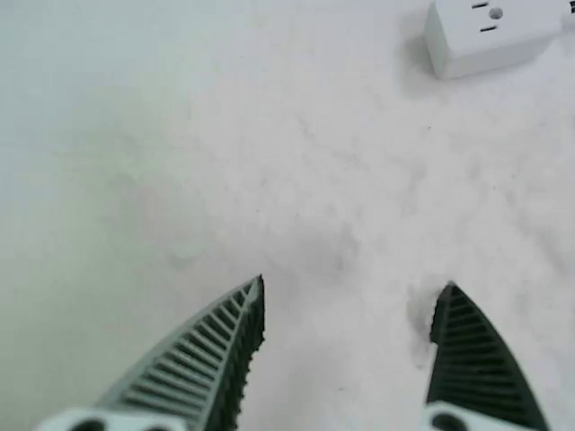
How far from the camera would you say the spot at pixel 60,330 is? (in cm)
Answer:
The camera sees the spot at pixel 60,330 at a depth of 19.1 centimeters.
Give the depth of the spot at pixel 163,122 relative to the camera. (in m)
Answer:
The distance between the lens and the spot at pixel 163,122 is 0.207 meters.
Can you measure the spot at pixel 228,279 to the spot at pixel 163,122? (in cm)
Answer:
The distance from the spot at pixel 228,279 to the spot at pixel 163,122 is 8.8 centimeters.
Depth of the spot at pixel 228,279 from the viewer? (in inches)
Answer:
The camera is separated from the spot at pixel 228,279 by 7.3 inches.
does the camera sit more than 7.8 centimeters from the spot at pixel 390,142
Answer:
yep
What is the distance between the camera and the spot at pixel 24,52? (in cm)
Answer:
Relative to the camera, the spot at pixel 24,52 sits at a depth of 23.1 centimeters.
